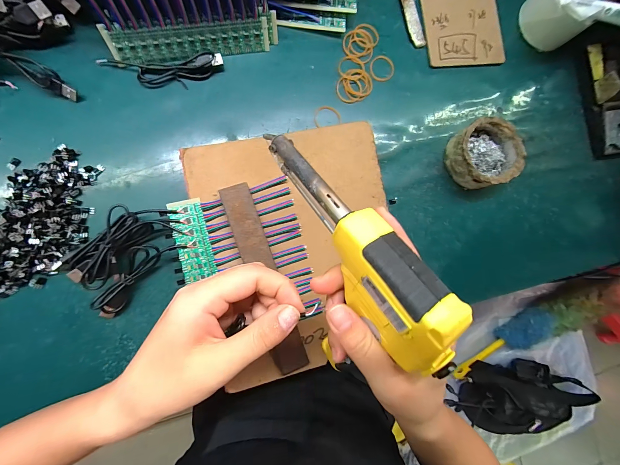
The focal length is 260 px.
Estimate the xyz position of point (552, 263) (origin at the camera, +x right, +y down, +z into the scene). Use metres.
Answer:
(0.329, 0.043, 0.359)

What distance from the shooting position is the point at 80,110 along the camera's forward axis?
281mm

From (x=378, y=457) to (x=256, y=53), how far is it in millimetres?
445

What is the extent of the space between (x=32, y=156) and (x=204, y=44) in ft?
0.706

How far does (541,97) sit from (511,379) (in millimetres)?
688

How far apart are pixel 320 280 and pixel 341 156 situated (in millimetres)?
179

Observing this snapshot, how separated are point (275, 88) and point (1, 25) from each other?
10.48 inches

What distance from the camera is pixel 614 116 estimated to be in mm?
386

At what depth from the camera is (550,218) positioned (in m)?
0.388

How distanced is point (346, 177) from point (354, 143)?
0.043 m

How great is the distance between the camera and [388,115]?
343 mm

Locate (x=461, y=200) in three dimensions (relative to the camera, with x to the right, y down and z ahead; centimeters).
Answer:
(20.2, -4.3, 35.3)

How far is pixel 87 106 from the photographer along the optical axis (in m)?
0.283

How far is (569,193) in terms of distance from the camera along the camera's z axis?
1.319 ft

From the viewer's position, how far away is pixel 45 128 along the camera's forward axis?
27.6 centimetres

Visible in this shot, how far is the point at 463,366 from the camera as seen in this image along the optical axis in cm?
70.4

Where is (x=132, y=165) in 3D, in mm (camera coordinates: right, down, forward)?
(-195, -74, 291)

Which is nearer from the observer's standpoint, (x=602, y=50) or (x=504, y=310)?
(x=602, y=50)

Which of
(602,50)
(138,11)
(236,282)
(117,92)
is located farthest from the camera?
(602,50)

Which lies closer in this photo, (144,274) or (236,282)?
(236,282)

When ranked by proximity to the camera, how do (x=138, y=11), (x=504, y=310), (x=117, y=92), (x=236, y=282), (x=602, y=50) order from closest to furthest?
(x=236, y=282) < (x=138, y=11) < (x=117, y=92) < (x=602, y=50) < (x=504, y=310)

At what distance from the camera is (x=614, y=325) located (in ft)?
3.992

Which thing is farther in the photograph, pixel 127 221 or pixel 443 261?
pixel 443 261
